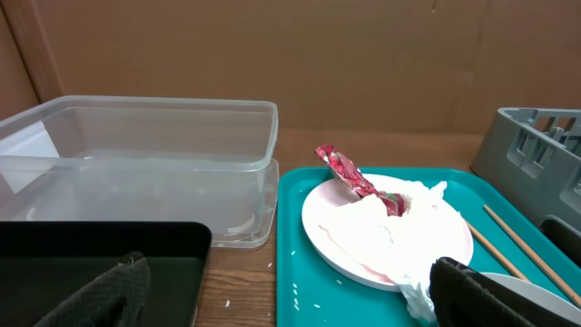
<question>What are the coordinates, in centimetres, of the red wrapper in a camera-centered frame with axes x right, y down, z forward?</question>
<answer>[6.4, 0.3, 37.7]</answer>
